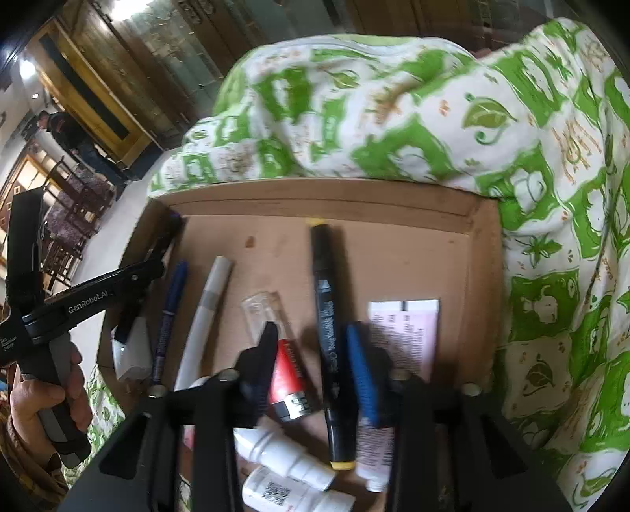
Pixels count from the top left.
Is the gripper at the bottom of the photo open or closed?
The gripper is open, with a gap between its two jaws.
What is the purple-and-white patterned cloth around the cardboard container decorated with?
The cloth is actually green and white, with leaves among its printed designs.
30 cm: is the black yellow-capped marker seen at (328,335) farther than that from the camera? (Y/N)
N
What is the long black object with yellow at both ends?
A marker pen
